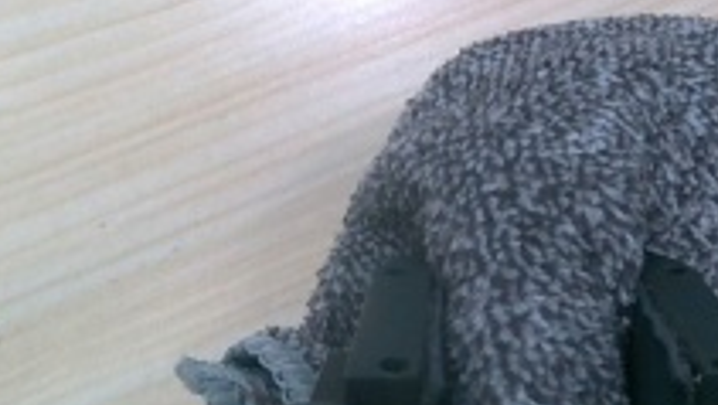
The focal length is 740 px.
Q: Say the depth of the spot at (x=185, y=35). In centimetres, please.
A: ~19.3 centimetres.
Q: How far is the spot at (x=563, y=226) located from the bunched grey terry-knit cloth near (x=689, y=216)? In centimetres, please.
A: ~1.9 centimetres.
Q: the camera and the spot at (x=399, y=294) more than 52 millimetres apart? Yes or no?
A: Yes.
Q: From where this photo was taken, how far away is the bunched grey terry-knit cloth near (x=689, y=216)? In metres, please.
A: ~0.090 metres.
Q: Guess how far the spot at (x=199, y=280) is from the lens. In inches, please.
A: ~6.1 inches.
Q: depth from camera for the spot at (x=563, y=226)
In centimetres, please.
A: ~8.5 centimetres.
